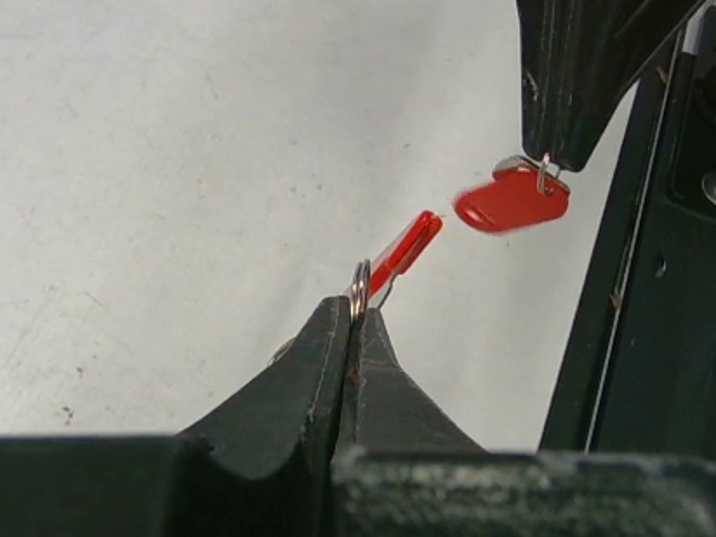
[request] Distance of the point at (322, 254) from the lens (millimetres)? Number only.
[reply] 453
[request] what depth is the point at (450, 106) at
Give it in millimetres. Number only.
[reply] 506
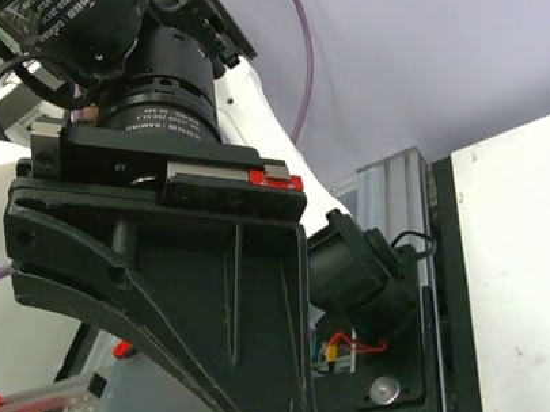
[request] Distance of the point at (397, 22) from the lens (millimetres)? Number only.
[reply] 557
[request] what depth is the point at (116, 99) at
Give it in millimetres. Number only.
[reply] 212
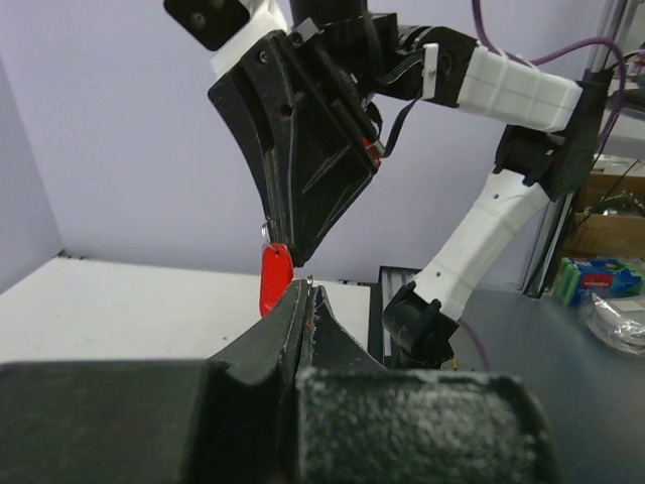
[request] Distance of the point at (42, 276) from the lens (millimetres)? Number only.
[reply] 798
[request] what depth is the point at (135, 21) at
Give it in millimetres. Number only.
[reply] 673
